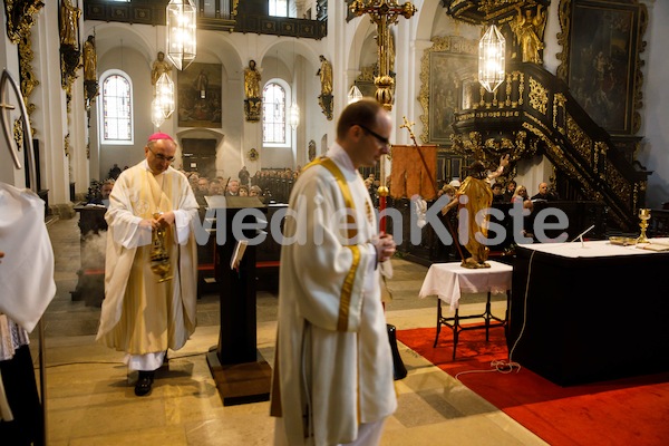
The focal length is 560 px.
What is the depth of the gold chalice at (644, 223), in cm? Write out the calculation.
Edge pixels: (644, 208), (643, 242)
Actual span ≈ 31.4 cm
Apparent span = √((644 − 643)² + (242 − 208)²) = 34 px
Distance from the camera = focal length × actual span / apparent span = 560 × 31.4 / 34 = 517.2 cm
